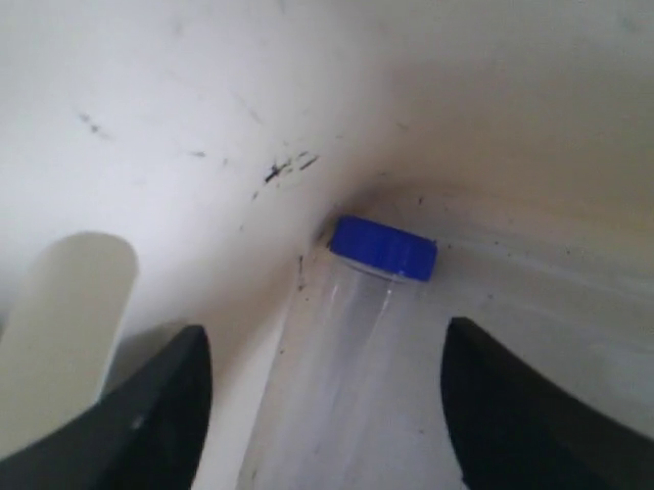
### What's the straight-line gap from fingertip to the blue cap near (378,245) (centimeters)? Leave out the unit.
4.4

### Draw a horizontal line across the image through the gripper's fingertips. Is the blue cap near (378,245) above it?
yes

